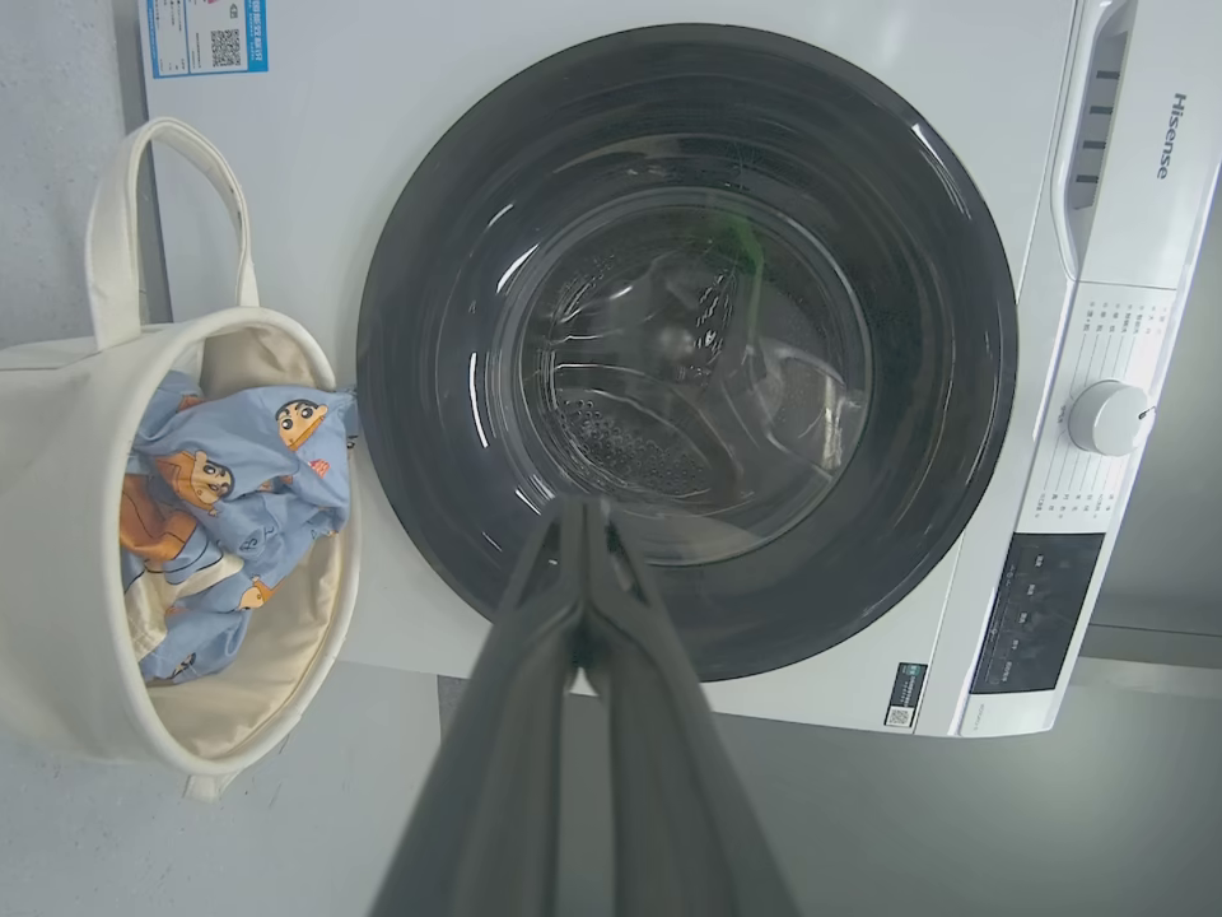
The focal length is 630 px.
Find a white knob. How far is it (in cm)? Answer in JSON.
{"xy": [1109, 415], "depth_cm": 52.6}
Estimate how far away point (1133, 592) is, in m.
1.239
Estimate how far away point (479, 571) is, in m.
0.569
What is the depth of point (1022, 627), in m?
0.584
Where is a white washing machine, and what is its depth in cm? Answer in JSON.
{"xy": [731, 263], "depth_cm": 52.8}
